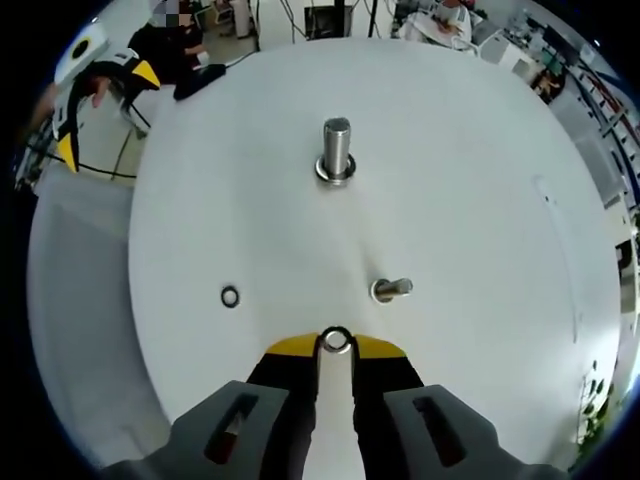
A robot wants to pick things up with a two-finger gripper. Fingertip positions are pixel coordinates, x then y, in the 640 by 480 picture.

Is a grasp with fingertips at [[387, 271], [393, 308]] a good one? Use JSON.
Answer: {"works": true}

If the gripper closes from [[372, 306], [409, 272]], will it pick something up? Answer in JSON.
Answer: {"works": true}

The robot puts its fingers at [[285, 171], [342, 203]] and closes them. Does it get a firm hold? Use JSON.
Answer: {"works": false, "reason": "misses"}

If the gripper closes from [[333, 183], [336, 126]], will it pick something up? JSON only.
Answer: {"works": true}

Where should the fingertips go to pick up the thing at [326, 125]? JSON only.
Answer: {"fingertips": [[311, 135], [362, 175]]}

